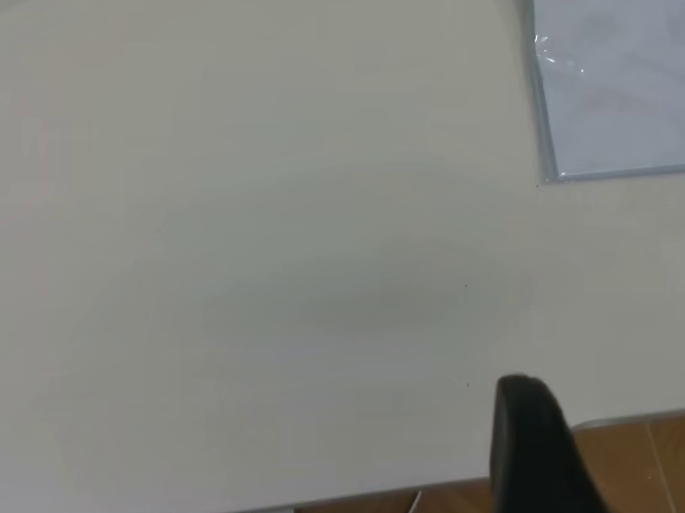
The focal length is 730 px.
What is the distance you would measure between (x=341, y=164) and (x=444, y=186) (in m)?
0.08

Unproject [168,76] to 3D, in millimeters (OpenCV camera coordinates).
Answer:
(-139, -145, 596)

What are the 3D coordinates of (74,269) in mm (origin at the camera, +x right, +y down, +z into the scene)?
(-191, 9, 530)

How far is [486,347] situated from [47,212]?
335 millimetres

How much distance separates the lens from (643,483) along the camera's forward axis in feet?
3.86

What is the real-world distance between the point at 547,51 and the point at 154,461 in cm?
41.5

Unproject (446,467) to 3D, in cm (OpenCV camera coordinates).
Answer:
(6.4, 13.0, 45.0)

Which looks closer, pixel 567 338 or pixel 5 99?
pixel 567 338

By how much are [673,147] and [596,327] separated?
0.503ft

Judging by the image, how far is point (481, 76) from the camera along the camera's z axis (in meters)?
0.57

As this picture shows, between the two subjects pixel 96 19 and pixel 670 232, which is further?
pixel 96 19

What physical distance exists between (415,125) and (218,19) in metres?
0.20

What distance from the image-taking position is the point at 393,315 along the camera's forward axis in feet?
1.62

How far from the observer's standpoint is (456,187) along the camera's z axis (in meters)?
0.53

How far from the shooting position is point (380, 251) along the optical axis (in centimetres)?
51.5

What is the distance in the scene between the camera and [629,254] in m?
0.50

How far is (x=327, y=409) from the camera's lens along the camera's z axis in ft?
1.55

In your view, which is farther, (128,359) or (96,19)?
(96,19)

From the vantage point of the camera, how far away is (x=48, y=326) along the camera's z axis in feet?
1.69

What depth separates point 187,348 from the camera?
0.50 meters

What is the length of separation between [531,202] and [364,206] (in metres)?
0.12
